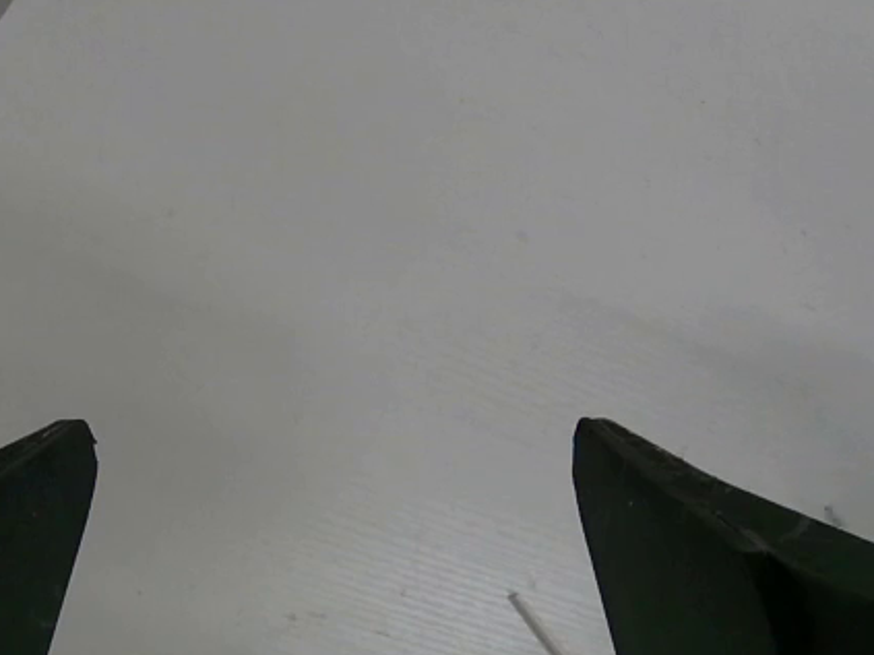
Q: Moving forward 3 inches along where it's aimed, does the hand stay short of the thin pale stick seen at column 515, row 600? Yes or no?
A: no
Q: The thin pale stick seen at column 515, row 600, left of the hand or right of it? Answer in a sentence.
A: The side of the gripper that the thin pale stick seen at column 515, row 600 is on is the right.
